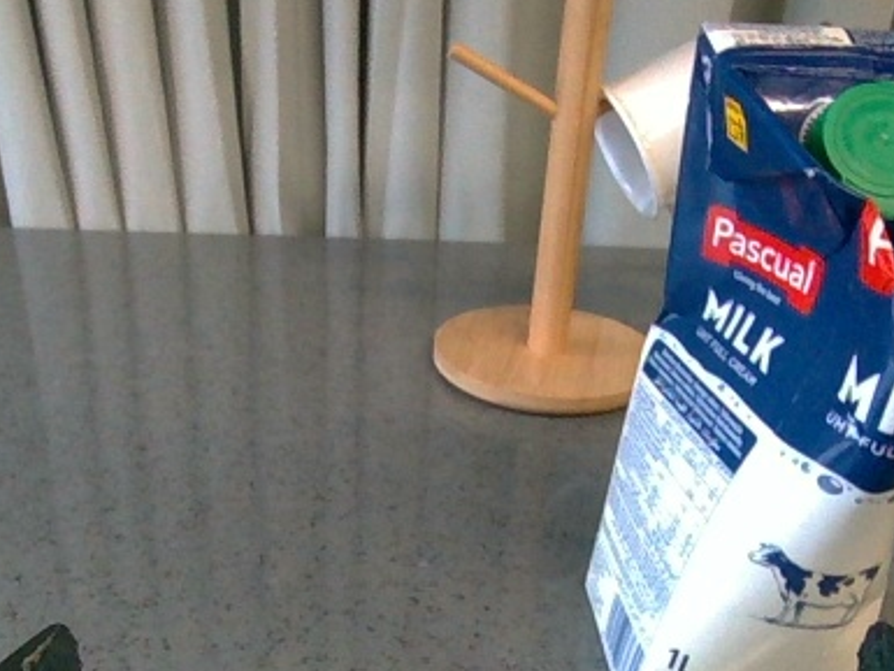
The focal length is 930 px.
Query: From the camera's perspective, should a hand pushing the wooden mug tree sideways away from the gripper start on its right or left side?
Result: left
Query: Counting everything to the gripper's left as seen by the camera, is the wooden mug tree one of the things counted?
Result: no
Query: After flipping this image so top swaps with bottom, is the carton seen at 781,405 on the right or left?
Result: right
